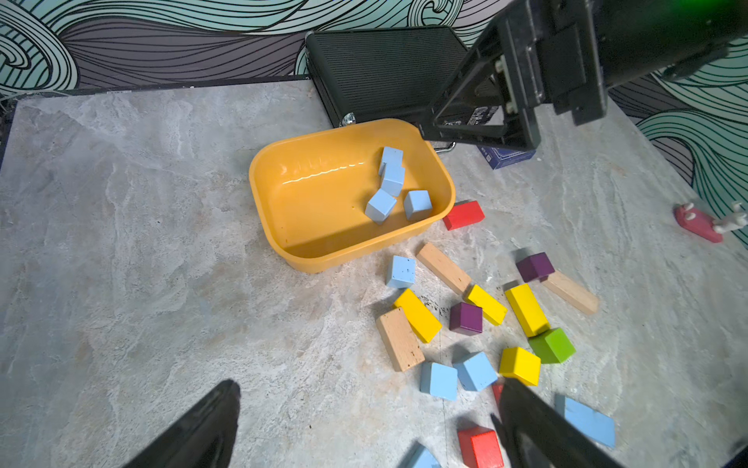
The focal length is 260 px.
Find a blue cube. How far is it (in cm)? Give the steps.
Location: (380, 205)
Edge pixels: (371, 218), (388, 194)
Size in pixels = sqrt((388 - 371)^2 + (218 - 194)^2) = 29 px
True size ≈ 4.0 cm
Depth = focal length * true size / size in pixels = 260 * 4.0 / 29 = 35.9 cm
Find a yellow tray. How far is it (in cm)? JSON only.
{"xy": [313, 174], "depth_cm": 39.0}
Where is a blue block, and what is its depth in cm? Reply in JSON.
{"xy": [476, 373], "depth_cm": 29.0}
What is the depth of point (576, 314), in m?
0.373
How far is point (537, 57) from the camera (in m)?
0.133
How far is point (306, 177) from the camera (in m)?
0.387
